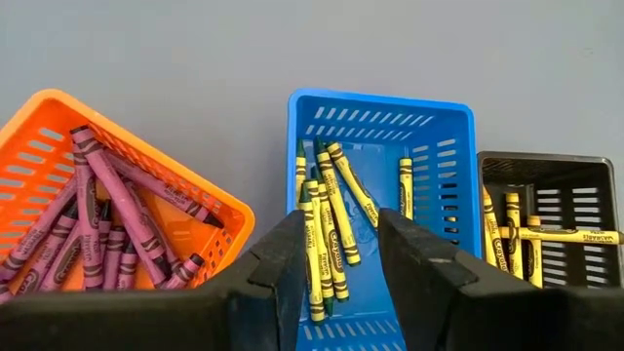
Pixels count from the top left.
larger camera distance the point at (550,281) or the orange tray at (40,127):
point at (550,281)
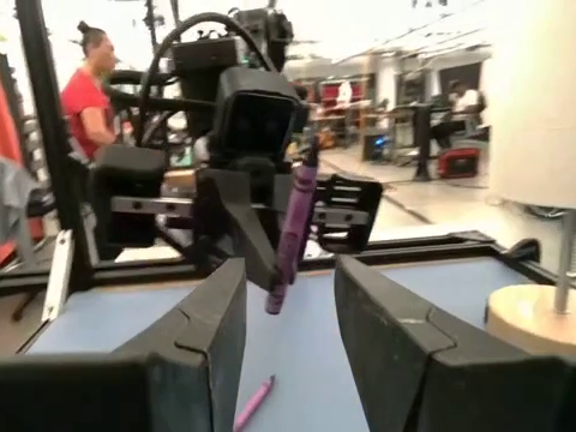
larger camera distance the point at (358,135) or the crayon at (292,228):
point at (358,135)
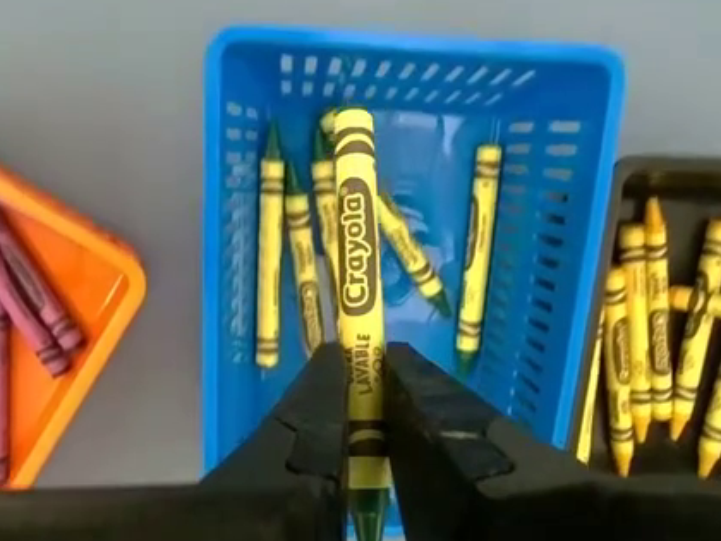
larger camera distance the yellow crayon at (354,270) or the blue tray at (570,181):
blue tray
